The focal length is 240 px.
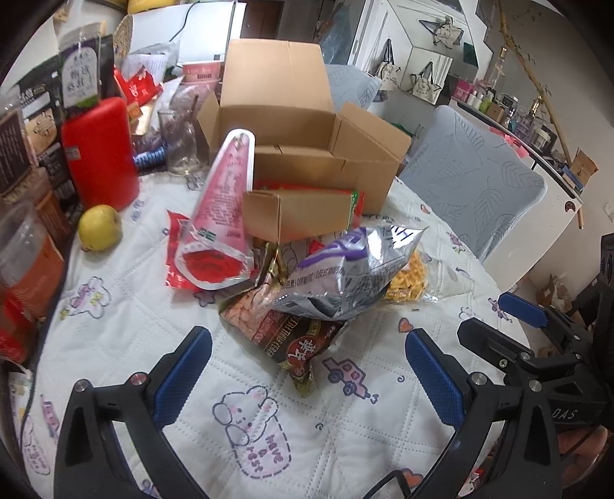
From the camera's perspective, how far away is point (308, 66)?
1.311 feet

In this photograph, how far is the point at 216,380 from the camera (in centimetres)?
15.6

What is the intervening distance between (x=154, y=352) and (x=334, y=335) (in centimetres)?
14.7

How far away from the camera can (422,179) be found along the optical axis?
2.171 feet

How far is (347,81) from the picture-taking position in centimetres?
62.2

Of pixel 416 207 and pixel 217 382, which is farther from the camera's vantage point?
pixel 416 207

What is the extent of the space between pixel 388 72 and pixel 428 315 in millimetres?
2231

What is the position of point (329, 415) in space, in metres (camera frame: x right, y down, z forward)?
(0.018, 0.121, 0.154)

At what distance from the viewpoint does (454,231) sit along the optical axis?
1.956 feet

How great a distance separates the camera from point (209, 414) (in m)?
0.137

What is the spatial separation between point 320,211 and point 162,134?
1.103 feet

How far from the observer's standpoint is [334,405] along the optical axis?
0.524 ft

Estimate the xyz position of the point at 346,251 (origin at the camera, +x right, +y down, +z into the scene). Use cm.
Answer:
(2.2, -0.5, 12.6)

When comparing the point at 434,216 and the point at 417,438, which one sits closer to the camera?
the point at 417,438

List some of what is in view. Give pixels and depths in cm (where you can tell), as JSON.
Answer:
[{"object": "open cardboard box", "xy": [307, 127], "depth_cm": 42.1}, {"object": "small brown carton", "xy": [295, 214], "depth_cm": 17.3}, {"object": "glass", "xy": [180, 141]}, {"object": "dark peanut bag", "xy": [284, 334], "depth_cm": 15.1}, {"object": "pink pouch", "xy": [222, 214], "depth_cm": 19.0}, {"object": "red canister", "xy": [100, 153]}]

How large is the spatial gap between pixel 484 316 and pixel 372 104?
88.00 inches

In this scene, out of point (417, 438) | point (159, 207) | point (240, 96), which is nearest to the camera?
point (417, 438)

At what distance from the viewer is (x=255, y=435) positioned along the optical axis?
135mm
